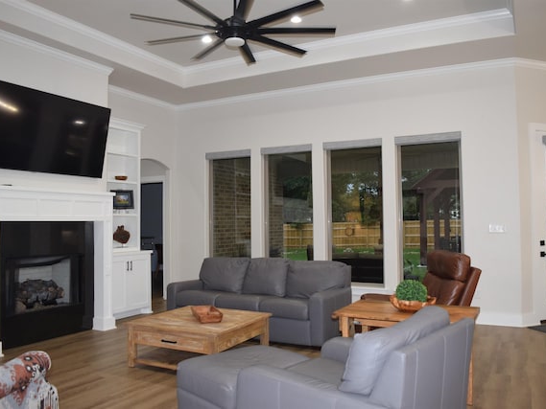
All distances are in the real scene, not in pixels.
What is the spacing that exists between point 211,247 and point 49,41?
3.93 m

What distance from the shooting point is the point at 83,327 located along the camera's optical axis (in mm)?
5756

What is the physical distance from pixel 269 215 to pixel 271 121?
149 cm

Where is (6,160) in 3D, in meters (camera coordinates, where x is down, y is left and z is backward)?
(-0.46, 2.78, -5.00)

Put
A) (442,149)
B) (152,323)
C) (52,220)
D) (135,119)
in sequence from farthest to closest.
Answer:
1. (135,119)
2. (442,149)
3. (52,220)
4. (152,323)

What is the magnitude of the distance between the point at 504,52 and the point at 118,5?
4.39 meters

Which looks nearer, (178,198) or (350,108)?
(350,108)

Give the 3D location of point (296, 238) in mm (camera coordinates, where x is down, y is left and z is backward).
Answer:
(535, -357, -7342)

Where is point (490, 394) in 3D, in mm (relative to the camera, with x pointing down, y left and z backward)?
(1401, -1607, -3472)

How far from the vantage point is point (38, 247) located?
529cm

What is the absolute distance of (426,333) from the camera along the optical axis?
2.27m

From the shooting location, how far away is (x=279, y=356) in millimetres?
3107

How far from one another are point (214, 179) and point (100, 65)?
2674 mm

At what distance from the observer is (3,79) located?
5056 mm

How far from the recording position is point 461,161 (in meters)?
6.05

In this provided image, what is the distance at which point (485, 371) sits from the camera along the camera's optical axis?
4.00 metres

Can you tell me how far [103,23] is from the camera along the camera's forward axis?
549 cm

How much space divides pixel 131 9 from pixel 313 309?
372 centimetres

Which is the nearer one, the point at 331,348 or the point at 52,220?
the point at 331,348

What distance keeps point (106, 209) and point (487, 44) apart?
16.1 feet

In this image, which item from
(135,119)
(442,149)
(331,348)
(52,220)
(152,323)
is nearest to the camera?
(331,348)

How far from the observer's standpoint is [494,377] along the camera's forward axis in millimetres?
3829
